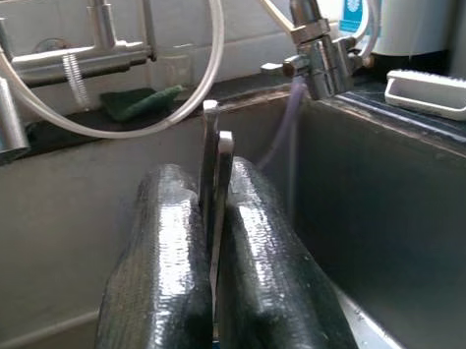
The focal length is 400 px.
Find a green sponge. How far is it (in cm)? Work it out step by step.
Position in the image: (124, 106)
Edge pixels: (104, 108), (174, 100)
Span in pixels = sqrt((174 - 104)**2 + (108 - 100)**2) = 70 px
Physical span ~ 7.1 cm
Depth = focal length * physical span / span in pixels = 400 * 7.1 / 70 = 40.6 cm
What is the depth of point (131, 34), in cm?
39.3
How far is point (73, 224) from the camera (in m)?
0.40
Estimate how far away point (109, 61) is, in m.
0.38
